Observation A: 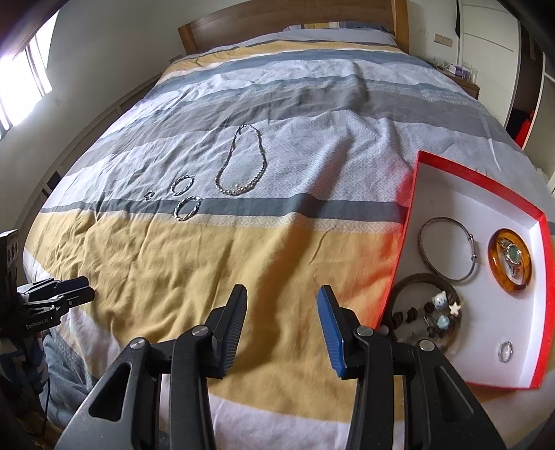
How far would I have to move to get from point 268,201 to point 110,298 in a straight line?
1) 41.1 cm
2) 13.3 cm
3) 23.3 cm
3
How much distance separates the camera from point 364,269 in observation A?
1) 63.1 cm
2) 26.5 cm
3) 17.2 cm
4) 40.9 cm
3
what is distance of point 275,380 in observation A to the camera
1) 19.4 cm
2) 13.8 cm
2
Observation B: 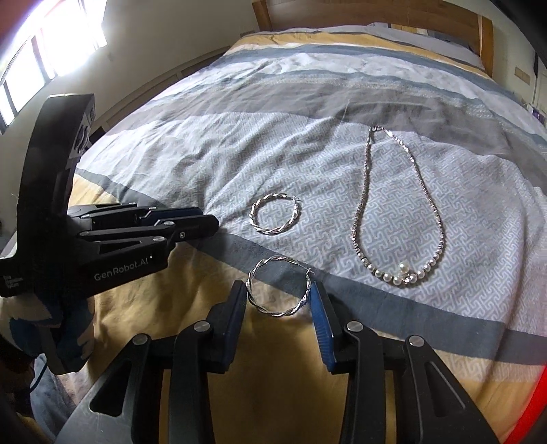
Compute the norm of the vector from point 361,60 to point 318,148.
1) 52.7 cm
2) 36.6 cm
1
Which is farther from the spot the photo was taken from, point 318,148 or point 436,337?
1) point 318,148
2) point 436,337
1
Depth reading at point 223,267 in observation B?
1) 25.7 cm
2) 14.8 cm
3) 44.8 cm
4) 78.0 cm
2
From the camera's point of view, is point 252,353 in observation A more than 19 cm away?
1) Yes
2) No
2
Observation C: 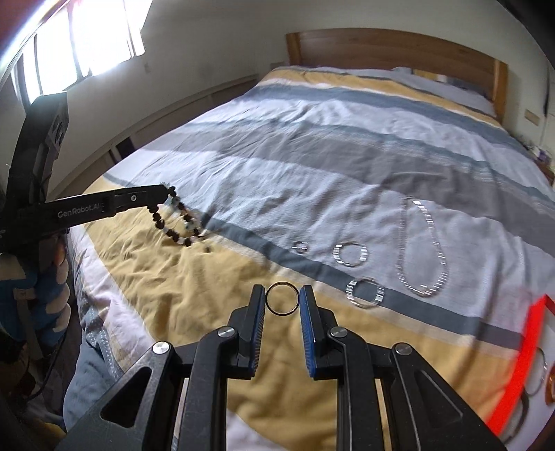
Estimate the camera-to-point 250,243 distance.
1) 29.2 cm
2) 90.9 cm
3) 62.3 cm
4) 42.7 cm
1
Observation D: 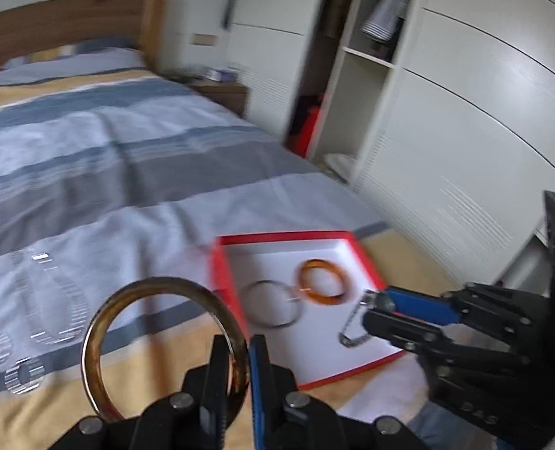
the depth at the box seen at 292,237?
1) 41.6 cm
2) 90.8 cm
1
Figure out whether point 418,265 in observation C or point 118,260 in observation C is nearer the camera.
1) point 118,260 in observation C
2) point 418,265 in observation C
2
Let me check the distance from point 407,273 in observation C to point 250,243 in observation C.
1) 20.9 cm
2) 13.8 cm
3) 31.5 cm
1
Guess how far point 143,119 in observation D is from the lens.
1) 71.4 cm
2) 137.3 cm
1
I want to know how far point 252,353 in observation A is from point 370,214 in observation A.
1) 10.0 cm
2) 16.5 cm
2
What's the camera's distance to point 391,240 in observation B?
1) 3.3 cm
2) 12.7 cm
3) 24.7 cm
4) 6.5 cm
2
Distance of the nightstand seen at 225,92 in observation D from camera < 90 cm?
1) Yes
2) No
2
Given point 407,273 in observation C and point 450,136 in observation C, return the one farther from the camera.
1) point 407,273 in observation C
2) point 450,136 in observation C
2
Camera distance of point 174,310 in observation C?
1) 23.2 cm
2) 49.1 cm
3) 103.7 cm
1
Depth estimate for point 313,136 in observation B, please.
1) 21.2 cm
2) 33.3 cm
1
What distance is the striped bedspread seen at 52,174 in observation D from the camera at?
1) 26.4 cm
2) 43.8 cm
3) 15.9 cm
2
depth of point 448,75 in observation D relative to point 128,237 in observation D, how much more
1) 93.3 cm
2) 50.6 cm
2
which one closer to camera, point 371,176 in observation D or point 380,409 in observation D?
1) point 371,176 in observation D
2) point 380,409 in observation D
2
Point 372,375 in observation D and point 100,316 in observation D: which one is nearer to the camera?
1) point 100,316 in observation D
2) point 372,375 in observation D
1
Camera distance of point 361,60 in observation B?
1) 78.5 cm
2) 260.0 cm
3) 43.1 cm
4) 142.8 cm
3
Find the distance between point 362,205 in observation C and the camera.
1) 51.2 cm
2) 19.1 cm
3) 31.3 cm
3
